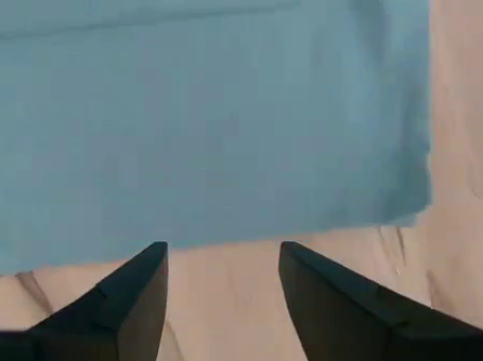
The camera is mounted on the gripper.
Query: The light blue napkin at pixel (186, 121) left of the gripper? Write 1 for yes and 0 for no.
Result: 1
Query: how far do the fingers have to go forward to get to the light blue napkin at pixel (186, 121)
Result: 7.9 centimeters
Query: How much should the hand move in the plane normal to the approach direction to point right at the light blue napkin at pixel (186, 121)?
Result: left 1.2 centimeters; up 2.9 centimeters
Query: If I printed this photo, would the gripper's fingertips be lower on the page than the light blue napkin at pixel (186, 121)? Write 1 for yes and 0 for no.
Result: 1
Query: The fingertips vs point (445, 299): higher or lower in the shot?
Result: higher
